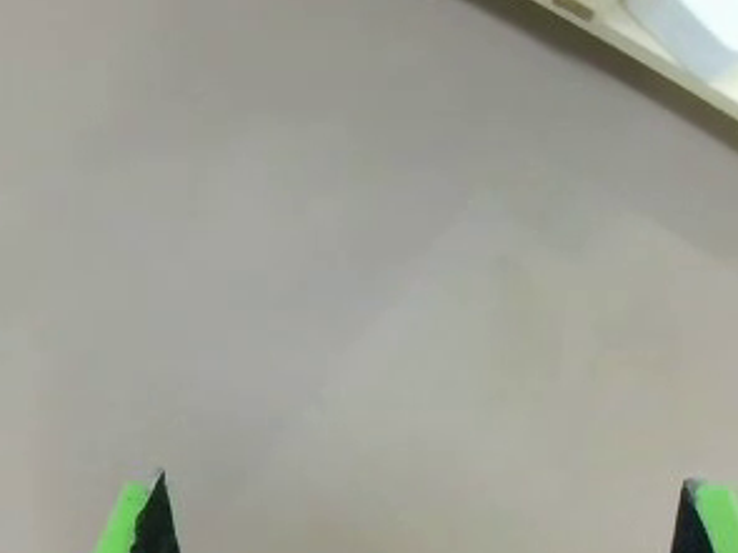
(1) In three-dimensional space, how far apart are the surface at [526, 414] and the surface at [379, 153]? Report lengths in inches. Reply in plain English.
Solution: Going straight from the surface at [526, 414] to the surface at [379, 153] covers 6.0 inches.
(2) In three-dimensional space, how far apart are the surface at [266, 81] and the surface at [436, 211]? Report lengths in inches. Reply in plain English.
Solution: Going straight from the surface at [266, 81] to the surface at [436, 211] covers 4.4 inches.
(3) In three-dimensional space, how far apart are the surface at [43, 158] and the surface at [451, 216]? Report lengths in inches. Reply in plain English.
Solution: Going straight from the surface at [43, 158] to the surface at [451, 216] covers 8.5 inches.
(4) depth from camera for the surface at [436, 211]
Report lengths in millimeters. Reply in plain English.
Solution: The distance between the lens and the surface at [436, 211] is 457 millimeters.
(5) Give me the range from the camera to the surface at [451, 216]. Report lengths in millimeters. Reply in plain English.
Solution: The distance between the lens and the surface at [451, 216] is 457 millimeters.
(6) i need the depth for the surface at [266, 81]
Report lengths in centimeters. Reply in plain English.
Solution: Looking through the camera, the surface at [266, 81] is about 46.4 centimeters away.
